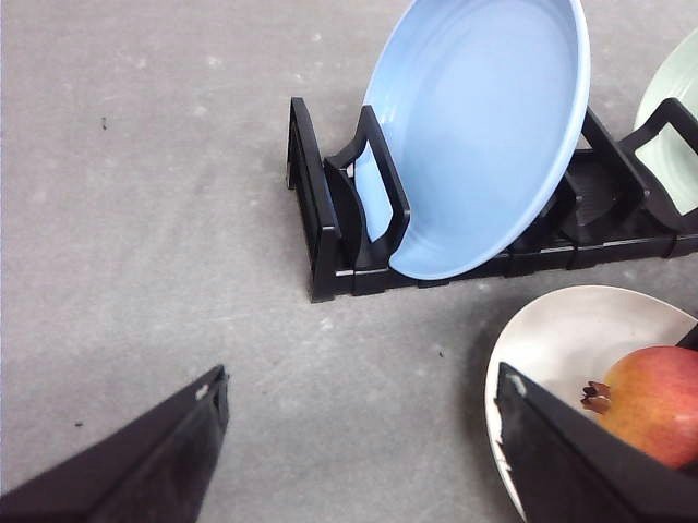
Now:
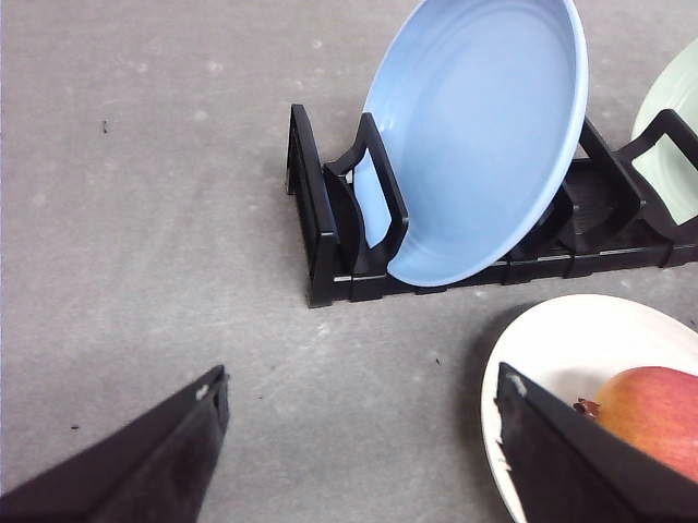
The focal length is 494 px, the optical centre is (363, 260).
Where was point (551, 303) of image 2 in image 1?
[553, 295]
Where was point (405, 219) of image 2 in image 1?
[406, 212]
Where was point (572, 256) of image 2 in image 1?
[575, 248]
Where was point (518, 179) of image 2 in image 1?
[520, 170]
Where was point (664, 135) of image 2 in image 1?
[668, 125]
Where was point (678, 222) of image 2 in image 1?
[682, 212]
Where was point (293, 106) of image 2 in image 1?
[293, 99]
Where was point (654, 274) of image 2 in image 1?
[659, 264]
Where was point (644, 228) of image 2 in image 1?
[647, 218]
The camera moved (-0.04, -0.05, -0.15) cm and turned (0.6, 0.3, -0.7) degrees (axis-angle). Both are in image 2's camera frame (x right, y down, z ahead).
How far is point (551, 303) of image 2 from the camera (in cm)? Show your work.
Same point in image 1: (553, 295)
Lens distortion: small
With the camera's turn undone = (553, 295) rotated by (-0.6, -0.3, 0.7) degrees = (550, 302)
Disparity in x = 550 - 551 = -1 px, too small to triangulate
Depth ≈ 35.1 cm
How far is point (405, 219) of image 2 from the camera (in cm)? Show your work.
Same point in image 1: (406, 212)
Lens distortion: small
With the camera's turn undone = (406, 212) rotated by (-0.6, -0.3, 0.7) degrees = (404, 218)
Disparity in x = 404 - 405 = -1 px, too small to triangulate
Depth ≈ 30.7 cm
